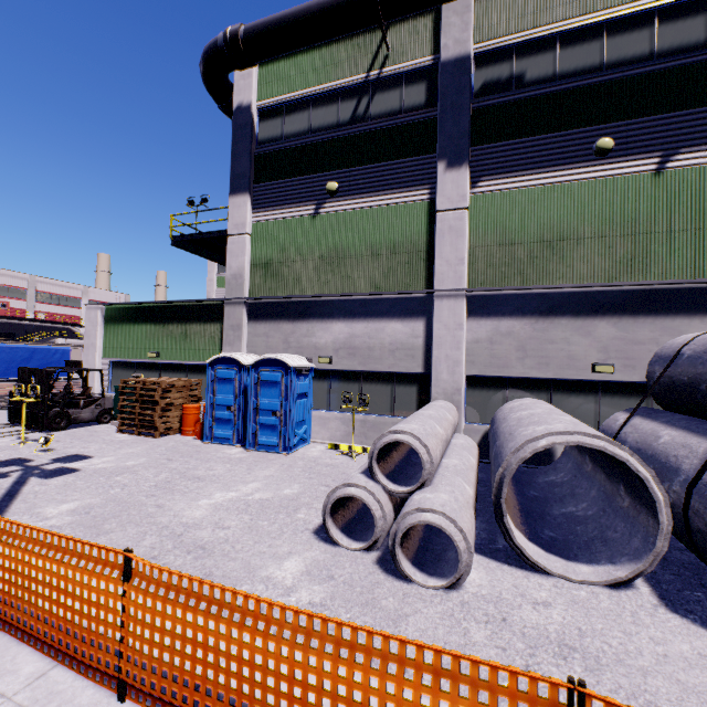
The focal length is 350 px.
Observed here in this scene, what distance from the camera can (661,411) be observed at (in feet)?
24.9

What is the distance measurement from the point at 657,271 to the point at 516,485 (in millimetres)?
6777

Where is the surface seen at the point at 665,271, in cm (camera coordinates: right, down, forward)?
(806, -212, 912)

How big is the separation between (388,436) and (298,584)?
91.3 inches

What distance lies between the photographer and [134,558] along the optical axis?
2770 millimetres

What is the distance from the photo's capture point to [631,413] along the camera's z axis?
7594mm

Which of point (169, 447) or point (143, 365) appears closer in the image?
point (169, 447)

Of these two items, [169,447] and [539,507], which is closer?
[539,507]

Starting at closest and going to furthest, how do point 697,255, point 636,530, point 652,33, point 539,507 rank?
1. point 636,530
2. point 539,507
3. point 697,255
4. point 652,33

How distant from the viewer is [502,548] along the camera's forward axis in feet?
17.9

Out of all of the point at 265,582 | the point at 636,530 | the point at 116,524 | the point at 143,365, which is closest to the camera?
the point at 265,582

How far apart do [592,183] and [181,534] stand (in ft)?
41.7

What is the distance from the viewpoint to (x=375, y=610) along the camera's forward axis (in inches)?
158

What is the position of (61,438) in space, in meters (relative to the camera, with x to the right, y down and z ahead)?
(-9.64, 2.79, 11.66)

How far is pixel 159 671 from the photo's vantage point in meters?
2.57

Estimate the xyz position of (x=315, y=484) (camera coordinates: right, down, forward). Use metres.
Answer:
(-0.87, 2.98, 8.05)

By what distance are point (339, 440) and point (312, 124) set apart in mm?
11527

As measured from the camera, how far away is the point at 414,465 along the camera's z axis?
682 cm

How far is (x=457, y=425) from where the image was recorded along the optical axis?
10.6 metres

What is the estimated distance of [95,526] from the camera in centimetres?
575

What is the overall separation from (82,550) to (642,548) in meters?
6.27

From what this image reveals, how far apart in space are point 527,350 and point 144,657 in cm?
1028

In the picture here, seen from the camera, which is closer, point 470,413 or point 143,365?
point 470,413
